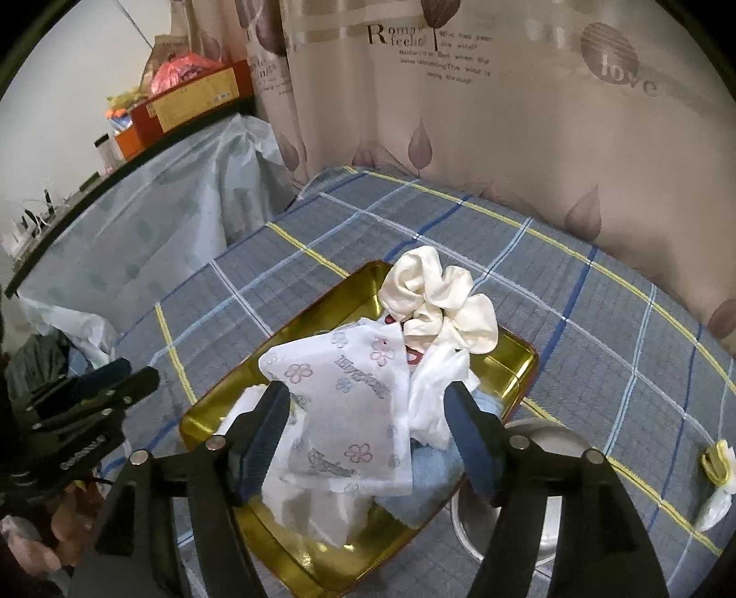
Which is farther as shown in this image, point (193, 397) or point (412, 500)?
point (193, 397)

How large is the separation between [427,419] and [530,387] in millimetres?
124

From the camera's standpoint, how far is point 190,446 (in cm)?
17.0

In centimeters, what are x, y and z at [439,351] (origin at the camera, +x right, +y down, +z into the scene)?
(4.4, 2.4, 16.8)

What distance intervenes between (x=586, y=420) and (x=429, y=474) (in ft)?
0.524

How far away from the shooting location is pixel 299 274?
0.339 m

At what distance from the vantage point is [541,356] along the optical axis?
0.228m

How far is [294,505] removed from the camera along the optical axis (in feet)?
0.478

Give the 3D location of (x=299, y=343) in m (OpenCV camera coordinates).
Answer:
(-0.037, 0.017, 0.153)

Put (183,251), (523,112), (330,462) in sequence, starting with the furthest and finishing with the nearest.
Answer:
(183,251), (523,112), (330,462)

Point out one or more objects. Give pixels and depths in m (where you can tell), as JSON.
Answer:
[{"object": "cream scrunchie", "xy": [437, 299], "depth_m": 0.190}, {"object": "light blue towel", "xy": [433, 479], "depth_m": 0.149}, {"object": "gold tin tray", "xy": [331, 295], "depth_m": 0.250}, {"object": "metal bowl", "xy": [543, 442]}, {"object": "flower-printed tissue pack", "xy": [350, 405], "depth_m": 0.142}]

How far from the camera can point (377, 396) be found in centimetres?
14.5

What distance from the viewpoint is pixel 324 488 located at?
0.137 m

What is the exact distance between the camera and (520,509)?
4.7 cm

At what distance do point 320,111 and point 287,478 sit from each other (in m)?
0.541

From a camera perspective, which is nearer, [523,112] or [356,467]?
[356,467]

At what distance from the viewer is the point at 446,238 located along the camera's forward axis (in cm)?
34.6

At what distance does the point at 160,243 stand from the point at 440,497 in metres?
0.844
